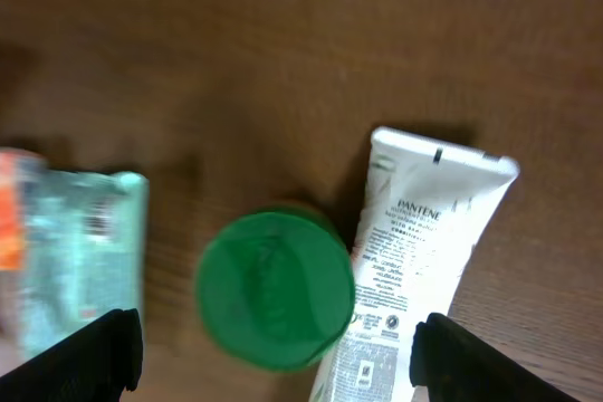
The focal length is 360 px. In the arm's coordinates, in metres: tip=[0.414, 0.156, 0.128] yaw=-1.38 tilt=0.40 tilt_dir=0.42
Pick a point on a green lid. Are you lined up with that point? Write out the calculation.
Green lid: at (276, 280)
Going straight down, the gripper lands at: (283, 282)
Gap right in the image ≈ -0.004 m
Gap up in the image ≈ 0.001 m
Image right, in the arm's axes = (cos(yaw), sin(yaw)) = (cos(-1.38), sin(-1.38)) = (0.190, -0.982)
Image up, in the arm's axes = (-sin(yaw), cos(yaw)) = (0.982, 0.190)
Move = gap right * image right + gap up * image up = -0.004 * (0.190, -0.982) + 0.001 * (0.982, 0.190) = (0.000, 0.004) m
Goal = tip + move = (0.414, 0.156) + (0.000, 0.004) = (0.414, 0.160) m
Length of the move = sqrt(0.000^2 + 0.004^2) = 0.004 m
Lined up (within 0.02 m)? 0.004 < 0.02, so yes
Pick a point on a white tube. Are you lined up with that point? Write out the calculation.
White tube: at (437, 182)
Going straight down, the gripper lands at: (283, 282)
Gap right in the image ≈ 0.077 m
Gap up in the image ≈ 0.041 m
Image right, in the arm's axes = (cos(yaw), sin(yaw)) = (cos(-1.38), sin(-1.38)) = (0.190, -0.982)
Image up, in the arm's axes = (-sin(yaw), cos(yaw)) = (0.982, 0.190)
Move = gap right * image right + gap up * image up = 0.077 * (0.190, -0.982) + 0.041 * (0.982, 0.190) = (0.055, -0.068) m
Goal = tip + move = (0.414, 0.156) + (0.055, -0.068) = (0.469, 0.088) m
Length of the move = sqrt(0.055^2 + (-0.068)^2) = 0.087 m
Lined up (within 0.02 m)? 0.087 >= 0.02, so no
